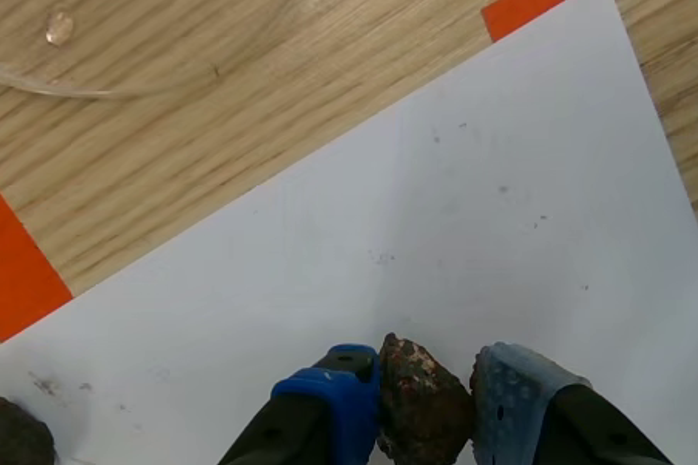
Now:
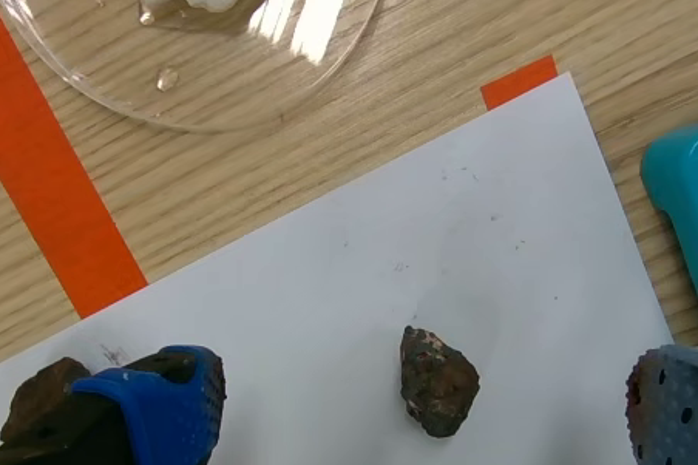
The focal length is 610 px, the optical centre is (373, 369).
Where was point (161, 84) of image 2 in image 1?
[52, 36]
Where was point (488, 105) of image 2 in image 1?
[493, 35]
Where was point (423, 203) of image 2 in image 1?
[411, 174]
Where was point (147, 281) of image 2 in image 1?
[72, 294]
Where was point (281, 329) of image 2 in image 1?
[242, 344]
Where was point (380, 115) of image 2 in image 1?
[347, 58]
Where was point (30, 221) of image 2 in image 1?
out of view
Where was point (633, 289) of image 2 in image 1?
[689, 272]
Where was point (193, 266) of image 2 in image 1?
[125, 272]
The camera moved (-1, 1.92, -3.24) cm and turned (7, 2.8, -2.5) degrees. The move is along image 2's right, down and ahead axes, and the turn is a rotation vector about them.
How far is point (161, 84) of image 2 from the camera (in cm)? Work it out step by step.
Same point in image 1: (52, 36)
Lens distortion: small
Corrected for the turn = (52, 36) rotated by (-7, -2.8, 2.5) degrees = (46, 106)
Disparity in x = 46 - 161 = -115 px
Pixels from centre = 46 - 373 = -327 px
Depth = (focal length * move right - pixels from centre * move ahead) / disparity = (610 * (-1) - (-327) * (-3.24)) / (-115) = (-610 - 1059.48) / (-115) = -1669.48 / (-115) = 14.5 cm
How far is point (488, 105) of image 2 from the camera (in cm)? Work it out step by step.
Same point in image 1: (493, 35)
Lens distortion: small
Corrected for the turn = (493, 35) rotated by (-7, -2.8, 2.5) degrees = (468, 133)
Disparity in y = 133 - 105 = 28 px
Pixels from centre = 133 - 369 = -236 px
Depth = (focal length * move down - pixels from centre * move ahead) / disparity = (610 * 1.92 - (-236) * (-3.24)) / 28 = (1171.2 - 764.64) / 28 = 406.56 / 28 = 14.5 cm
